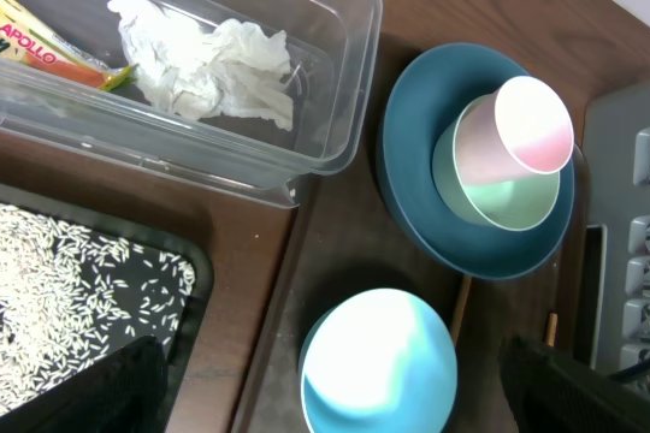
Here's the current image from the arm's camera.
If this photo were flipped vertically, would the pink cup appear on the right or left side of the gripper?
Right.

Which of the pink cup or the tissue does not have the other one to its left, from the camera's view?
The tissue.

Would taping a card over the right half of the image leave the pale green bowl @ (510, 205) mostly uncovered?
No.

